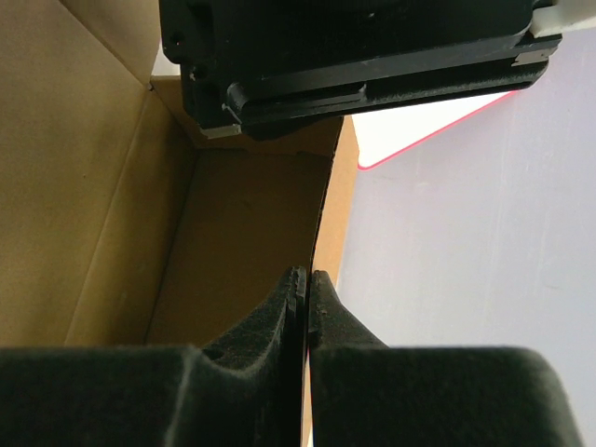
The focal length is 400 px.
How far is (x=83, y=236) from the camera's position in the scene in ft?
0.532

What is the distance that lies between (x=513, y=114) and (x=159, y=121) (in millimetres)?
549

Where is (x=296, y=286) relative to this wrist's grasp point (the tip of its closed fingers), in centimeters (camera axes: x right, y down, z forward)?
(-0.4, -0.1, -2.7)

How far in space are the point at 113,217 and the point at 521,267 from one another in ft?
1.905

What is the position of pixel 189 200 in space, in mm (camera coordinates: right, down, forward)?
(-56, -12, 213)

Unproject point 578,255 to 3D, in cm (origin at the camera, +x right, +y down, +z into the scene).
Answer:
(40.2, 4.6, 54.9)

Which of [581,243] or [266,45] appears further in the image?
[581,243]

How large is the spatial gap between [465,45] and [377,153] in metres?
0.465

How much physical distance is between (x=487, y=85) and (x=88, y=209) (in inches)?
5.85

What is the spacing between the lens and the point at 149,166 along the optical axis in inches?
7.43

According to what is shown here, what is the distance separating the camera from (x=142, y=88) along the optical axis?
17.8 cm

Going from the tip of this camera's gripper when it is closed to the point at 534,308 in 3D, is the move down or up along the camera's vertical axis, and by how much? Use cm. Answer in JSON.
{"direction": "down", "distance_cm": 10.7}

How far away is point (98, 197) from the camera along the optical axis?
0.167 meters

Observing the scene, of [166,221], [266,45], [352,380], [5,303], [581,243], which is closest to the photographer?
[352,380]

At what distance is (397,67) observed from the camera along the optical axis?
9.4cm

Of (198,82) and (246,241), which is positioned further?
(246,241)

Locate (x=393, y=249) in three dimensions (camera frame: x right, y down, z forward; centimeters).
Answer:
(15.5, 4.2, 64.7)

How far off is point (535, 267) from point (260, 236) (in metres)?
0.532

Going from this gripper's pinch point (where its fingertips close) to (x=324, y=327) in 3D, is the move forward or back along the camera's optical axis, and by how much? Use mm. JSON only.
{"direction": "back", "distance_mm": 61}

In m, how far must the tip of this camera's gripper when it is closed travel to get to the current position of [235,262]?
0.058

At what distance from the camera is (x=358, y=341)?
0.260ft

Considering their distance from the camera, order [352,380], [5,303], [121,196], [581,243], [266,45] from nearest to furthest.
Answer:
[352,380]
[266,45]
[5,303]
[121,196]
[581,243]

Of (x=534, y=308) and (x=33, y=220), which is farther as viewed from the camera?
(x=534, y=308)

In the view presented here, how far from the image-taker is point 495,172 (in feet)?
1.917

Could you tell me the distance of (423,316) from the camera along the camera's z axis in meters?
0.637

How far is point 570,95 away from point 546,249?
0.220 metres

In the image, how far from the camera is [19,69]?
13.0 centimetres
